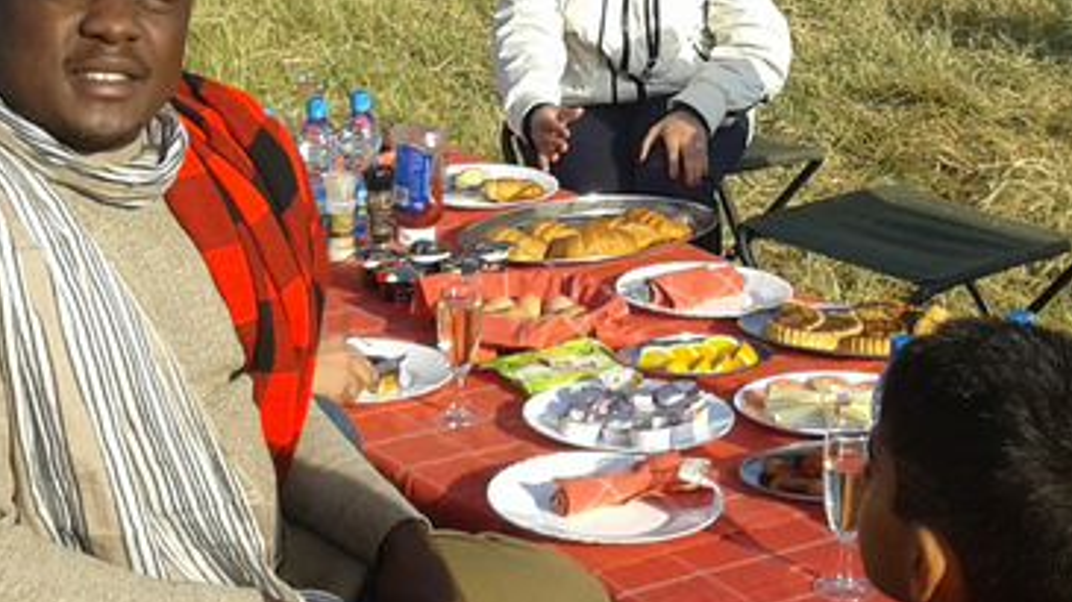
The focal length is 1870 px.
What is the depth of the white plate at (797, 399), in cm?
303.3
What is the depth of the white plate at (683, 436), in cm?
293.8
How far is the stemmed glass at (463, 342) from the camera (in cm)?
303.9
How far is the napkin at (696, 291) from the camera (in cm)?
350.6
